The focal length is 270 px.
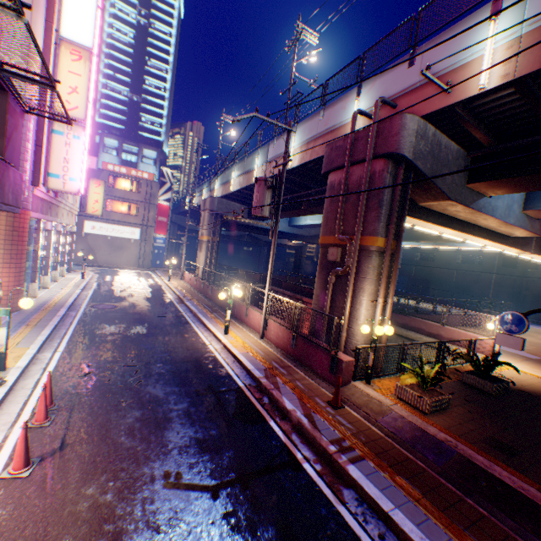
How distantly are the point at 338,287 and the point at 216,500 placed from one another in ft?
26.5

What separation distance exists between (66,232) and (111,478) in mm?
22983

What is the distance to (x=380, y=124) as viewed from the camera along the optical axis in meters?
9.67

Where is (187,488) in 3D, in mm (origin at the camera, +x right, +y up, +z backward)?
(-1431, -3741, -4648)

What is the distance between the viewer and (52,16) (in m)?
11.7

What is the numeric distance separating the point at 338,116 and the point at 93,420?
14643 mm

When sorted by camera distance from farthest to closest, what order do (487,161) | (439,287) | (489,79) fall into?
(439,287), (487,161), (489,79)

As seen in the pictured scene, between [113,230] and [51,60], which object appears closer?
[51,60]

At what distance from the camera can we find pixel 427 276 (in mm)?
50312

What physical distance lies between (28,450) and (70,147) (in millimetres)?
13594

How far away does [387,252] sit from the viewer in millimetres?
9656

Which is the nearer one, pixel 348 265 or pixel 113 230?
pixel 348 265

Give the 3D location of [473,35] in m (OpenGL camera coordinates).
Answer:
(5.99, 6.92, -7.98)

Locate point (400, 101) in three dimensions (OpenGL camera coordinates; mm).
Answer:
(4812, 6254, -10031)

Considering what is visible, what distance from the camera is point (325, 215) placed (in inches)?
472

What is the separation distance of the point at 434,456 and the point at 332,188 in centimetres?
967

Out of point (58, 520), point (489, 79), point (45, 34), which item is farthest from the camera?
point (45, 34)

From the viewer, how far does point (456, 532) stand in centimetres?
425

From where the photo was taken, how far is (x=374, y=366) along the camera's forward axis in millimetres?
9594

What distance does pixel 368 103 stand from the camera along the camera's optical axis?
11.4 meters

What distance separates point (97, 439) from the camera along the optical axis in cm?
548

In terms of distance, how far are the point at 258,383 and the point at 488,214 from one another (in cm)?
1235
